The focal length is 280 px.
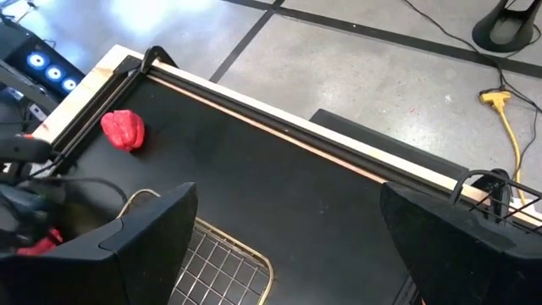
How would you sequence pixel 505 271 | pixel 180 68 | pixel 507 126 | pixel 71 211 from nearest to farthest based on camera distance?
1. pixel 505 271
2. pixel 71 211
3. pixel 507 126
4. pixel 180 68

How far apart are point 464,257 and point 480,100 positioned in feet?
4.949

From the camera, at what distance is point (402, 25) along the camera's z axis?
153.4 cm

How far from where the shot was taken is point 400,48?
1474mm

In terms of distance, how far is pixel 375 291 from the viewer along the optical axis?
0.353 m

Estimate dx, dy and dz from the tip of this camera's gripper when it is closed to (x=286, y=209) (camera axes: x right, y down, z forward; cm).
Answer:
(1.5, 7.0, 32.1)

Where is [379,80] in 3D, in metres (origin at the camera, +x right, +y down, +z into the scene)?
(0.567, -0.372, 1.425)

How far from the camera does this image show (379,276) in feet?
1.177

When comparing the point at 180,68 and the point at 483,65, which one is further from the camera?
the point at 180,68

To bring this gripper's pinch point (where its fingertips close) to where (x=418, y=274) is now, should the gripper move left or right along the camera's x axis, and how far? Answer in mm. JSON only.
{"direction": "right", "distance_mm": 36}

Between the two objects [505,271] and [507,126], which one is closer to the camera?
[505,271]

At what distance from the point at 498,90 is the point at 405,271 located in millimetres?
1301

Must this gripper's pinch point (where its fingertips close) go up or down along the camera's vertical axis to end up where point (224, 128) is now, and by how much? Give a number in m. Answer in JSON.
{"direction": "up", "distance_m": 0.065}

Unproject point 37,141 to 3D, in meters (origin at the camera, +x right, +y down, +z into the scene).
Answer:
(-0.354, -0.018, 0.416)

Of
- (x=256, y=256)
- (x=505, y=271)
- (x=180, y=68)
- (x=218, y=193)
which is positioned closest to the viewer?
(x=505, y=271)

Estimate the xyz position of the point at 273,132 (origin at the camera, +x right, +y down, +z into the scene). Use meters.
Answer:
(0.005, -0.037, 0.499)

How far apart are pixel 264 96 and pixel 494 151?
1.105 m

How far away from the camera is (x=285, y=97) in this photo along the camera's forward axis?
1531 millimetres

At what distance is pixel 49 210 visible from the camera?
33.7cm

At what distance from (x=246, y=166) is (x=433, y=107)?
116.8cm

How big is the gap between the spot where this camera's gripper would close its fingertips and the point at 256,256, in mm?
332

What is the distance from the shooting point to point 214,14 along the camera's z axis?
6.600 feet

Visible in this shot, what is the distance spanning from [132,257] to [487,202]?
42.4 cm

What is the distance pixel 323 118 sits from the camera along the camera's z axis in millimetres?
861

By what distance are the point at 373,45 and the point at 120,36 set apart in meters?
1.937

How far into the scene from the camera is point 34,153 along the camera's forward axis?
1.341 feet

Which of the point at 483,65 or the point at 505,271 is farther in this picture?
the point at 483,65
